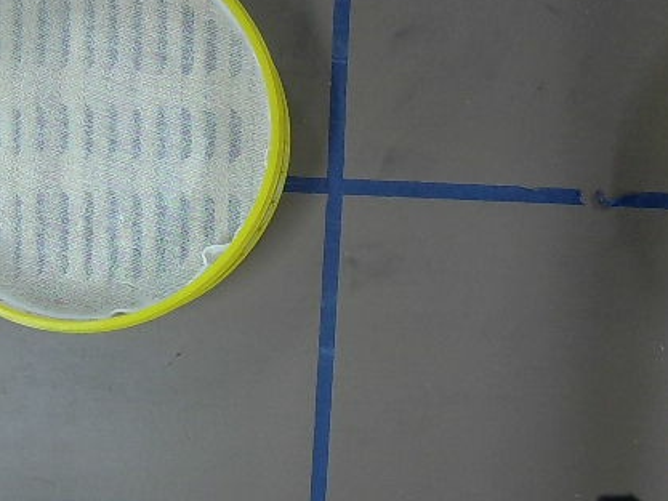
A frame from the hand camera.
please estimate depth for the spot at x=290, y=292
Give it in centimetres.
Answer:
It's roughly 46.1 centimeters from the lens.
What's the camera's distance to the spot at x=391, y=72? Give it in centimetres.
Answer:
Roughly 45.4 centimeters.
Depth of the spot at x=34, y=367 from the viewer? Give it in centimetres.
Answer:
45.7 centimeters, roughly.
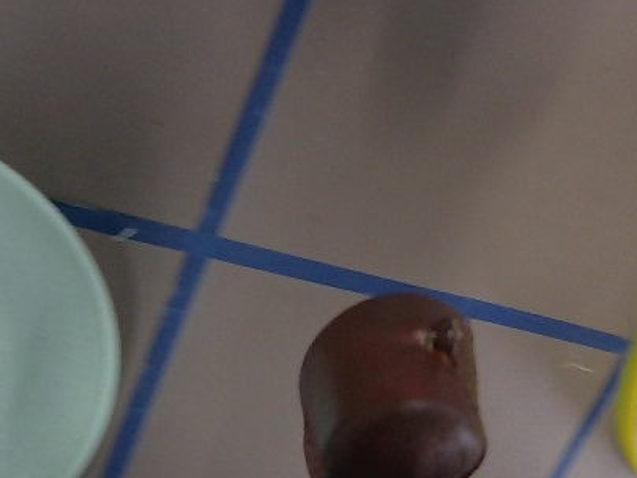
please estimate depth for the spot at x=149, y=250
Give it in centimetres.
Answer:
It's roughly 28.8 centimeters from the lens.
What's the camera's distance to the spot at x=435, y=229? Give it in centimetres.
Answer:
Roughly 32.2 centimeters.
Depth of the spot at x=156, y=333 from the viewer? Give it in centimetres.
Answer:
30.4 centimeters, roughly.
